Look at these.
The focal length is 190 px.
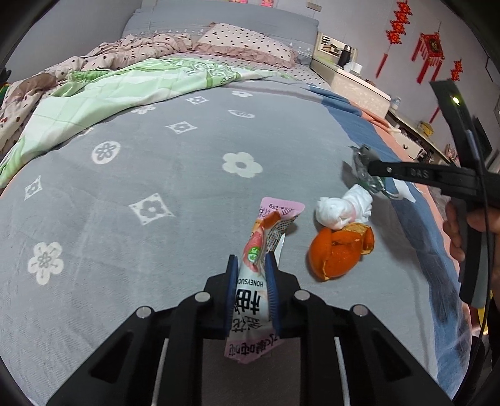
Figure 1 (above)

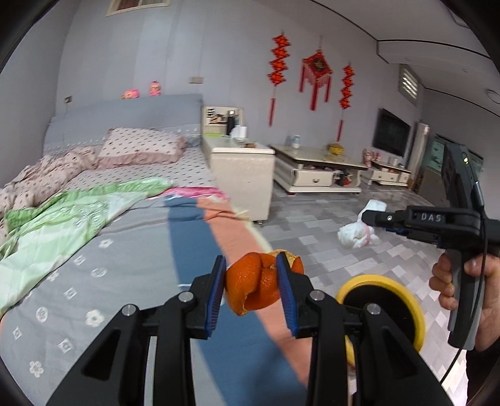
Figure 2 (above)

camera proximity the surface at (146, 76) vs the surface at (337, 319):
The surface at (337, 319)
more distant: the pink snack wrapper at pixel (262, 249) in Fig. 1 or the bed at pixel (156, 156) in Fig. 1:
The bed
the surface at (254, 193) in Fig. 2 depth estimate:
142.3 cm
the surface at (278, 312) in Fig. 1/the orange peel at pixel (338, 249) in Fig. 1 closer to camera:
The surface at (278, 312) in Fig. 1
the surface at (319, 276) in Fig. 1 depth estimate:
14.7 cm
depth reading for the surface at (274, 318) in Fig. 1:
7.2 cm
